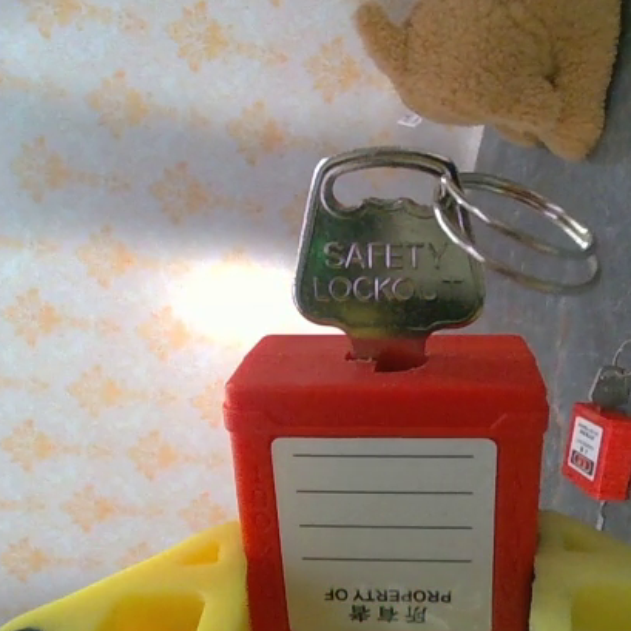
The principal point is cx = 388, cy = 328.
In millimetres, what are the coordinates of the white label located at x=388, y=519 in a camera-aligned frame (x right, y down, z forward) whose origin is the gripper's fingertip point?

[-1, -12, -21]

Vector, fingertips to the red key tag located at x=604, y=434, camera axes x right, y down, z forward, millimetres.

[114, 22, 231]

Give me the signed offset of the teddy bear from the camera along each of the axes x right, y down, z forward, in millimetres.

[69, -168, 359]

